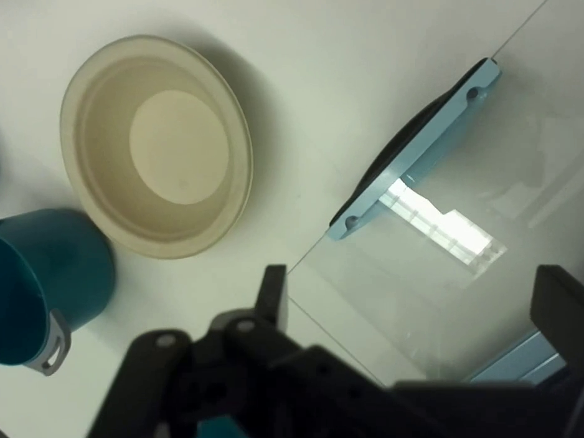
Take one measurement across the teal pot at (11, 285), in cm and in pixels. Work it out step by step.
Actual span ≈ 12.7 cm
Edges: (11, 217), (46, 375)
Span in the image = √((46 − 11)² + (375 − 217)²) = 162 px
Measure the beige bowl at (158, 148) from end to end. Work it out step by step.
Actual span ≈ 15.6 cm
Edges: (106, 46), (207, 247)
Span in the image = √((207 − 106)² + (247 − 46)²) = 225 px
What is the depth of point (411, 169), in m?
0.280
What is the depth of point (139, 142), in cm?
36.9
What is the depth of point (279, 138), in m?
0.334
